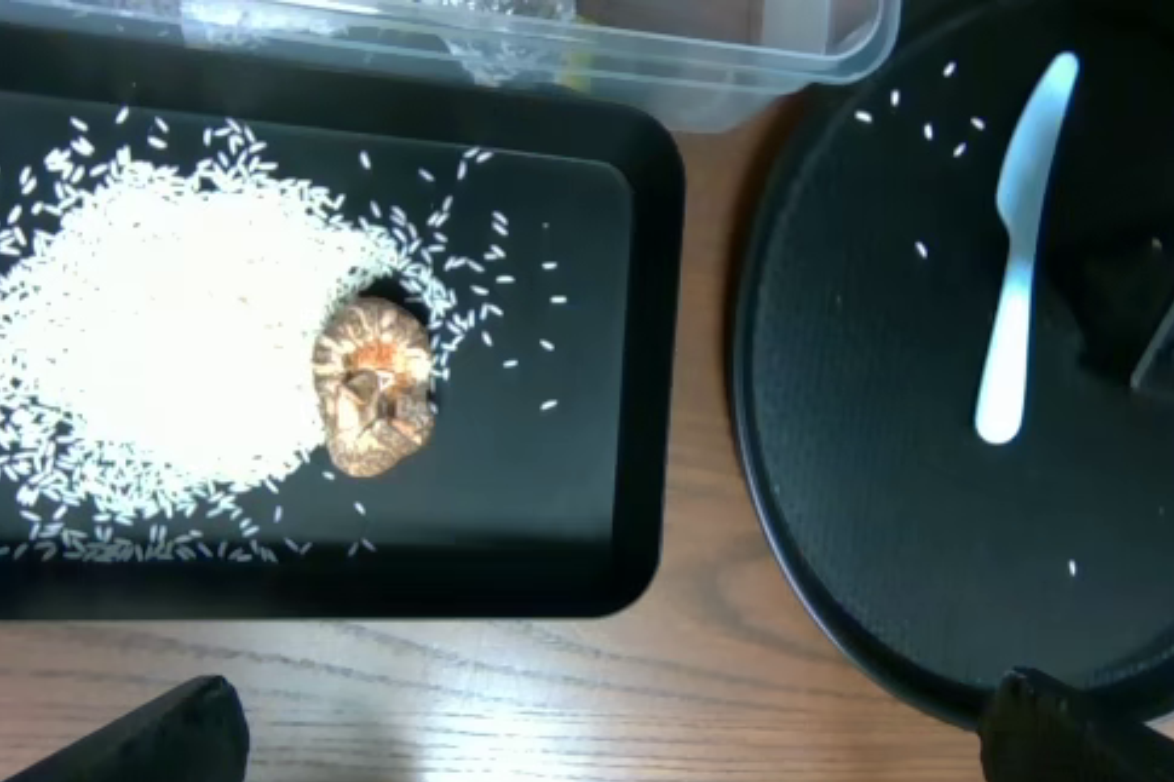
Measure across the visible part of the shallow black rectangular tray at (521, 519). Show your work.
Real span ~ 19.5 cm
Opposite edges: (260, 59), (260, 616)
Span in pixels = 616 - 59 = 557 px
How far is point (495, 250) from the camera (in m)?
0.31
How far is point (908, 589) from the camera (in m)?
0.36
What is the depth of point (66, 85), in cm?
26.8
